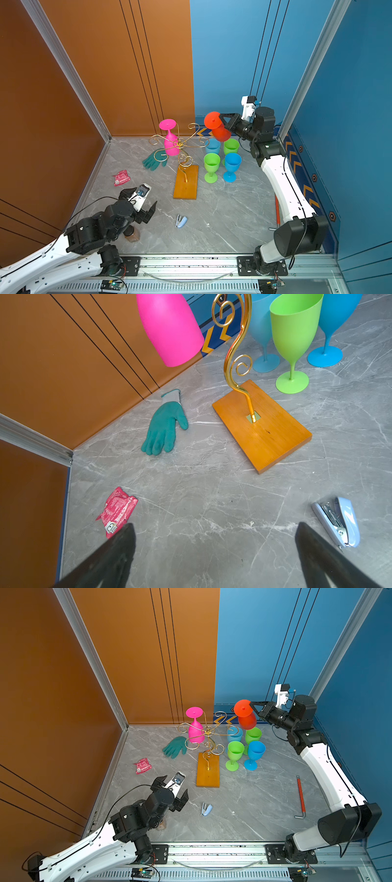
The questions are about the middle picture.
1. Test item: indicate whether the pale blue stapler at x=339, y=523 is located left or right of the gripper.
Right
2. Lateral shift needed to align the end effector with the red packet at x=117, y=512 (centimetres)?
Left 21.7 cm
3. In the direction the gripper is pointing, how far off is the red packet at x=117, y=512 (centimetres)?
Roughly 20.2 cm
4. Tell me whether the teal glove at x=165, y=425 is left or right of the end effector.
Left
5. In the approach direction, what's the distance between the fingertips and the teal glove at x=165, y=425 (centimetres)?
Roughly 36.2 cm
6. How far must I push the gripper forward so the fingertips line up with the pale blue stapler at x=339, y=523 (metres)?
Roughly 0.092 m
